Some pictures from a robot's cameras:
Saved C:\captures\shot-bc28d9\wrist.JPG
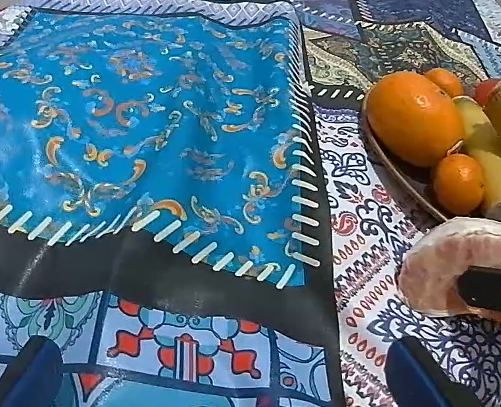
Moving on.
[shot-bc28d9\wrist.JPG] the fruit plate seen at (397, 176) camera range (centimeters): 21.0
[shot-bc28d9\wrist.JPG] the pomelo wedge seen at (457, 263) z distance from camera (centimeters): 16.2
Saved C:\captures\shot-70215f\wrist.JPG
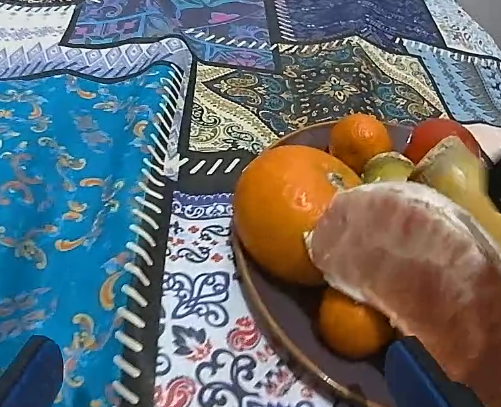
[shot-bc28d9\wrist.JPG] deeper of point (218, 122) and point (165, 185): point (218, 122)
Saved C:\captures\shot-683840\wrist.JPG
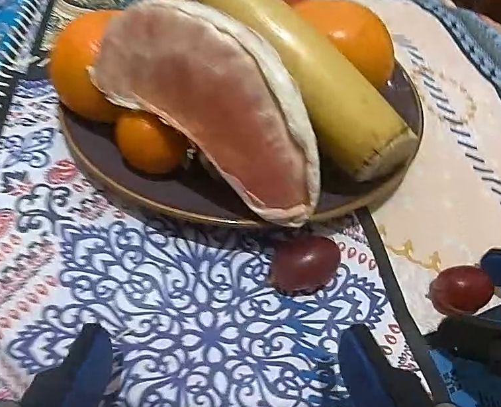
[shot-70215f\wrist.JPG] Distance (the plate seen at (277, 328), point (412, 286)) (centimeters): 5.4
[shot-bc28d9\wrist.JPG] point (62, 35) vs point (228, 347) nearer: point (228, 347)
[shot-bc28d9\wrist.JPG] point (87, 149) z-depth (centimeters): 18.9
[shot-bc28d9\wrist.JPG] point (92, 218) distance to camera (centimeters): 17.8
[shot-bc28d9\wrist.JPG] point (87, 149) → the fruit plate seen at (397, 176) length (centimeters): 16.2
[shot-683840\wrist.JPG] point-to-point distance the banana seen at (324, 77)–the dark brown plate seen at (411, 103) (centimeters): 8.4
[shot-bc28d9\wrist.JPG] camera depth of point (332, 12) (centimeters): 42.2
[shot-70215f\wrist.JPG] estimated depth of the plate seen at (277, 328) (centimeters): 15.0
